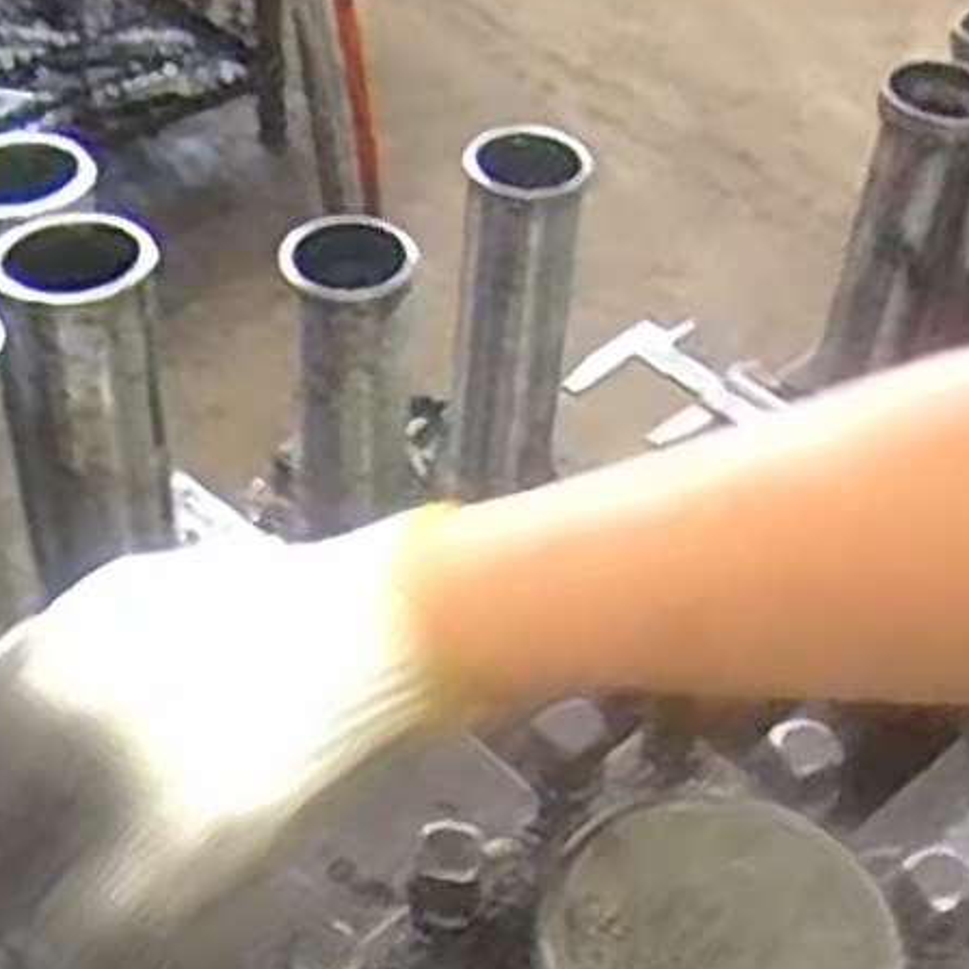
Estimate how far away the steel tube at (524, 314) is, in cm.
74.5
